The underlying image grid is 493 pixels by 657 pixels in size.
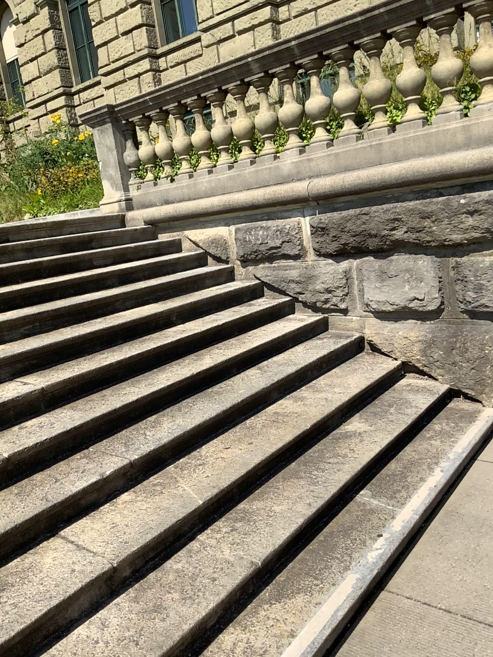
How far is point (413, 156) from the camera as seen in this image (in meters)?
3.77

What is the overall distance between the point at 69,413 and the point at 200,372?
0.89 m

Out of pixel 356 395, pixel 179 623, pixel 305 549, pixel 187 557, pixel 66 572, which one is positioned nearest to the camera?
pixel 179 623

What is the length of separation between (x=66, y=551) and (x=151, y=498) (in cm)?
44

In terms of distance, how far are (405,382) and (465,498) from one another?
42.3 inches

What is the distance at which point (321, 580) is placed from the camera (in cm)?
216

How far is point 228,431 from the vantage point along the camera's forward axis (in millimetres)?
2994

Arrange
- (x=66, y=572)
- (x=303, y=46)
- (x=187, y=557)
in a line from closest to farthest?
1. (x=66, y=572)
2. (x=187, y=557)
3. (x=303, y=46)

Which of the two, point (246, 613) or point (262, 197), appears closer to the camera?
point (246, 613)

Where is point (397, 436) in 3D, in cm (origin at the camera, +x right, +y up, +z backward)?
(91, -68, -325)

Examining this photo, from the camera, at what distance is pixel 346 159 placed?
4.14 metres

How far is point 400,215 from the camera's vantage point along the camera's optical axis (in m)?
3.81

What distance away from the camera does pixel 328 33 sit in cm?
405

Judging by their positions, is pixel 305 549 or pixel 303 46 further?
pixel 303 46

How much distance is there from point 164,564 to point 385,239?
2726 millimetres

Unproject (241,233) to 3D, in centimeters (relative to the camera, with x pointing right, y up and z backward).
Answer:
(-3, 75, -466)

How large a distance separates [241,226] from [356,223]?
3.44ft

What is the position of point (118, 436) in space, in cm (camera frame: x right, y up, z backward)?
(-63, -57, -273)

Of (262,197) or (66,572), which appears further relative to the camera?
(262,197)

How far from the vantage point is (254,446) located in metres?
2.83

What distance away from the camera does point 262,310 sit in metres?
4.45

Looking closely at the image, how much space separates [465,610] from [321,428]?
1.28 meters

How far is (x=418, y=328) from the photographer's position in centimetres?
394
